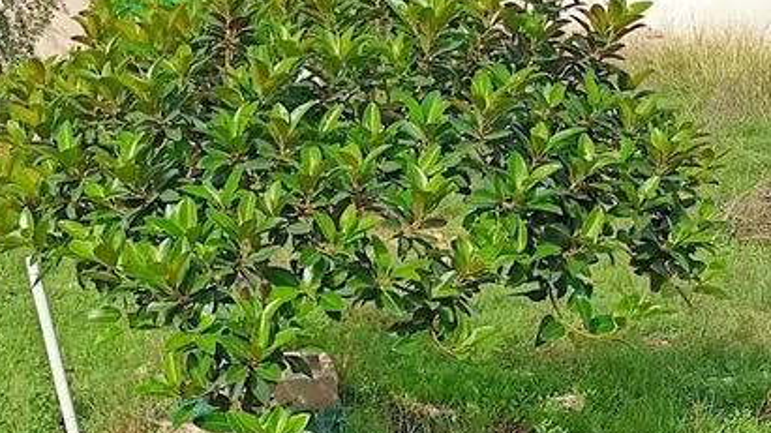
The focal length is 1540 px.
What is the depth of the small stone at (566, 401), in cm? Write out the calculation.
Edges: (547, 400), (585, 402)
True size ≈ 13.9 cm
Size in the image = √((585 - 547)² + (402 - 400)²) = 38 px
Depth = focal length · true size / size in the image = 1540 · 13.9 / 38 = 563.3 cm
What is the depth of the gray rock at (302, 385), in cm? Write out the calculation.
Edges: (275, 386), (338, 386)
True size ≈ 21.8 cm
Size in the image = 338 - 275 = 63 px
Depth = focal length · true size / size in the image = 1540 · 21.8 / 63 = 532.9 cm
